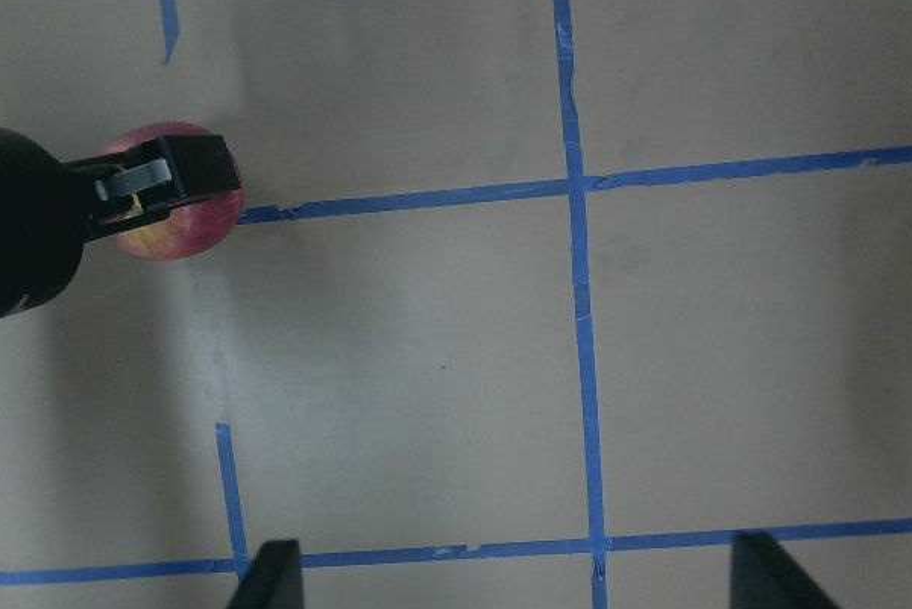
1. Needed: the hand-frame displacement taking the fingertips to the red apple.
16 cm left, 7 cm up, 24 cm forward.
